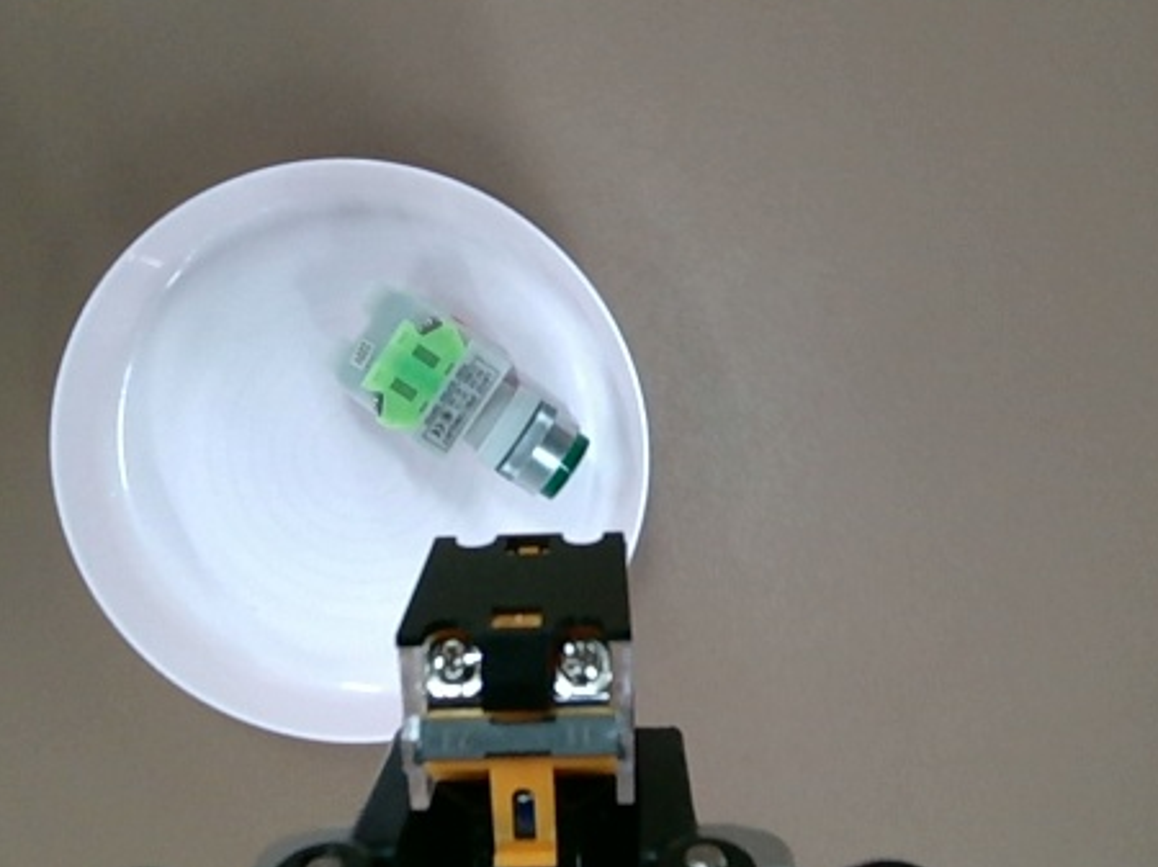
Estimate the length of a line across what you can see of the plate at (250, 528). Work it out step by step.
Real size ≈ 18.1 cm
Edge pixels: (103, 610), (563, 255)
Apparent size = √((563 − 103)² + (610 − 255)²) = 581 px
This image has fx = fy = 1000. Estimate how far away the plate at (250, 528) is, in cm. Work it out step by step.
Depth = focal length × real size / apparent size = 1000 × 18.1 / 581 = 31.2 cm
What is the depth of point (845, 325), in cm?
32.9
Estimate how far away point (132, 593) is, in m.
0.32
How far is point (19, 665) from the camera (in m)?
0.33
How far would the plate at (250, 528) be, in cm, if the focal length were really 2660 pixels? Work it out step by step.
Depth = focal length × real size / apparent size = 2660 × 18.1 / 581 = 82.9 cm
